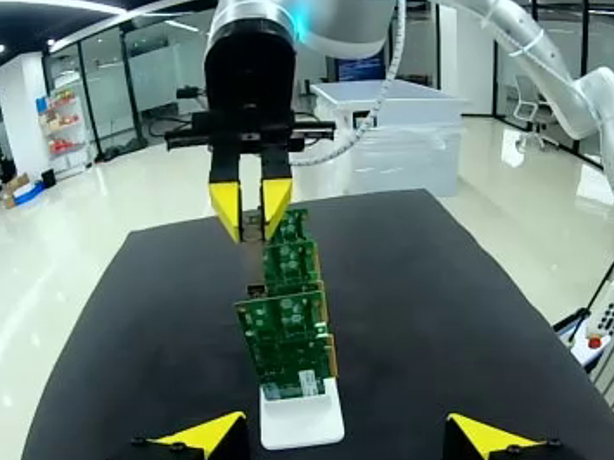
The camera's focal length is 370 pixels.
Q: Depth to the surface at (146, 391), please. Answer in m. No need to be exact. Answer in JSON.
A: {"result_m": 0.4}
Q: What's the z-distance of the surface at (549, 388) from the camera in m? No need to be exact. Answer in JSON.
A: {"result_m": 0.3}
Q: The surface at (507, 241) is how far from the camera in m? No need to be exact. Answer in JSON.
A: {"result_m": 2.1}
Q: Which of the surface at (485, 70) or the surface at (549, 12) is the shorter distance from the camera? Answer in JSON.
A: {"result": "surface at (549, 12)"}
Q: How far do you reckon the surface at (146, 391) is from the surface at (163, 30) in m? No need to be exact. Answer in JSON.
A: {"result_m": 5.9}
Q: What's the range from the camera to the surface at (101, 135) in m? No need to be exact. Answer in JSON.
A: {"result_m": 5.2}
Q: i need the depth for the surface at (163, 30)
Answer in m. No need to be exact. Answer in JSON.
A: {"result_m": 4.8}
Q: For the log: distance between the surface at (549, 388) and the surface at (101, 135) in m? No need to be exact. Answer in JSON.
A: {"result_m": 6.4}
